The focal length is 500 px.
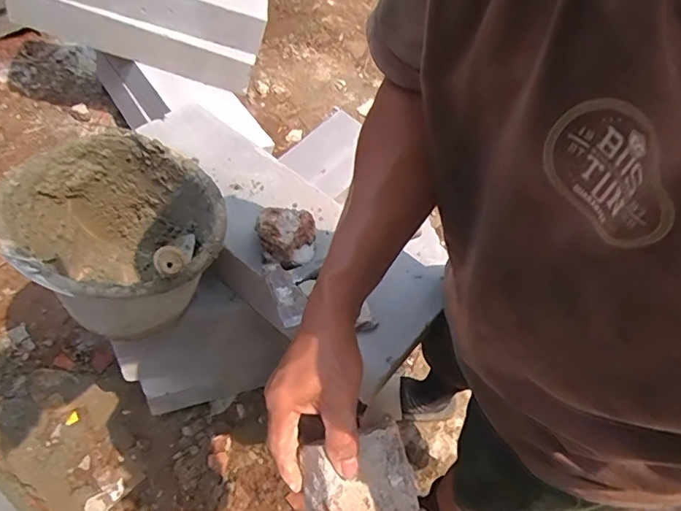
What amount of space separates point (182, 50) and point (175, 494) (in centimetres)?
102.4

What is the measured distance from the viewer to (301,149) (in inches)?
53.95

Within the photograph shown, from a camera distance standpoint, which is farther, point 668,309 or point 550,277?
point 550,277

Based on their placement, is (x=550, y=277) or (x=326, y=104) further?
(x=326, y=104)

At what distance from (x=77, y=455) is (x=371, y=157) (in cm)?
96.7

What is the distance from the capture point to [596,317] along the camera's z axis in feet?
0.967

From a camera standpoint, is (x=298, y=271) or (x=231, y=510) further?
(x=231, y=510)

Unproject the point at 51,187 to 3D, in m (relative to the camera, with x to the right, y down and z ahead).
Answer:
(-0.407, -0.096, 0.686)

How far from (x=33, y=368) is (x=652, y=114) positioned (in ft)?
4.094

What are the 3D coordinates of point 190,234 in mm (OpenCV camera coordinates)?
(-221, -30, 725)

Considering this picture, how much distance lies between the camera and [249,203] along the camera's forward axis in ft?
2.644

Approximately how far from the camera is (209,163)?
2.712 ft

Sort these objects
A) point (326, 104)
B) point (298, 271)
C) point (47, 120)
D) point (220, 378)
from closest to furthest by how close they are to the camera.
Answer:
point (298, 271)
point (220, 378)
point (47, 120)
point (326, 104)

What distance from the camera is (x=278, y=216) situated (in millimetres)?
701

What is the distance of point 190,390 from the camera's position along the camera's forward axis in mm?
1011

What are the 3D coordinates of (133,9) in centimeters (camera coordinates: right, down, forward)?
(-48.6, -57.9, 115.6)

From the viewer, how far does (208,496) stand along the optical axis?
3.324ft

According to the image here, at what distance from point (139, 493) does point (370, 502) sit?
2.650 ft

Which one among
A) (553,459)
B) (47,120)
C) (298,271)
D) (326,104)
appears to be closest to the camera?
(553,459)

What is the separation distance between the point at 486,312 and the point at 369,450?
0.144 m

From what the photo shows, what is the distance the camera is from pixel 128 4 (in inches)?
45.16

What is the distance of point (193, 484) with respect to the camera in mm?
1019

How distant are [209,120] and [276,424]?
0.656 meters
